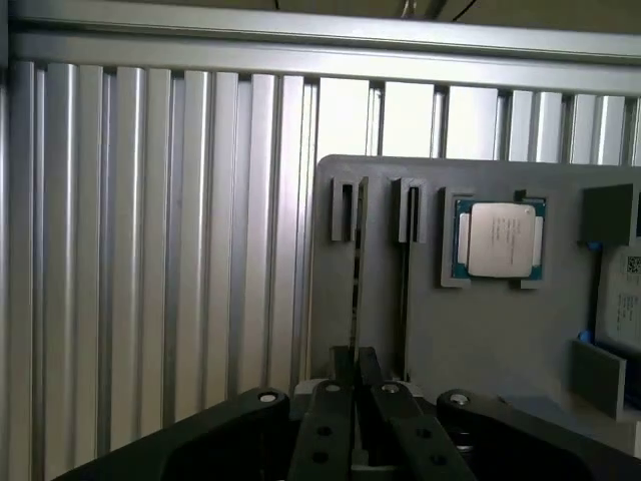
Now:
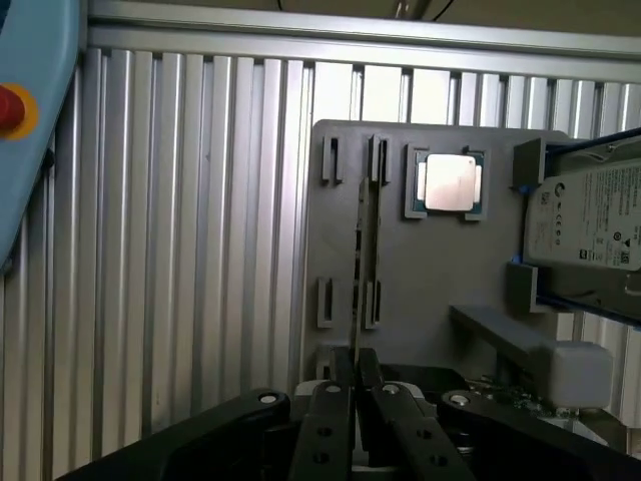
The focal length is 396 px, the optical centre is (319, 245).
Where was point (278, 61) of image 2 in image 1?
[271, 77]
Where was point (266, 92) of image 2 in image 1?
[256, 118]
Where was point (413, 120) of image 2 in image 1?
[449, 153]
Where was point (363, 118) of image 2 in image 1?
[383, 151]
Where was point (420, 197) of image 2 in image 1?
[461, 260]
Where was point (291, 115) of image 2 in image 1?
[289, 148]
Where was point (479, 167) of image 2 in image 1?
[539, 219]
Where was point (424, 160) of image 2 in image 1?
[467, 211]
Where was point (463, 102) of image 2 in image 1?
[514, 128]
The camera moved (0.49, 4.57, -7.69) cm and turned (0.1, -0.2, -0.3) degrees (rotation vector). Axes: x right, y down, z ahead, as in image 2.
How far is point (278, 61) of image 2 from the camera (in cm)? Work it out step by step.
Same point in image 1: (271, 77)
Lens distortion: small
Without the rotation = (271, 77) rotated by (-0.1, 0.2, 0.3) degrees = (273, 78)
Parallax in y = 78 − 61 = 17 px
Pixels from centre = 78 − 245 = -167 px
Depth = (focal length × move down − pixels from centre × move ahead) ÷ parallax = (396 × 4.57 − (-167) × (-7.69)) ÷ 17 = (1809.72 − 1284.23) ÷ 17 = 525.49 ÷ 17 = 30.9 cm
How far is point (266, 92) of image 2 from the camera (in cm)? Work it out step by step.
Same point in image 1: (256, 118)
Lens distortion: small
Without the rotation = (256, 118) rotated by (-0.1, 0.2, 0.3) degrees = (258, 119)
Parallax in y = 119 − 92 = 27 px
Pixels from centre = 119 − 245 = -126 px
Depth = (focal length × move down − pixels from centre × move ahead) ÷ parallax = (396 × 4.57 − (-126) × (-7.69)) ÷ 27 = (1809.72 − 968.94) ÷ 27 = 840.78 ÷ 27 = 31.1 cm
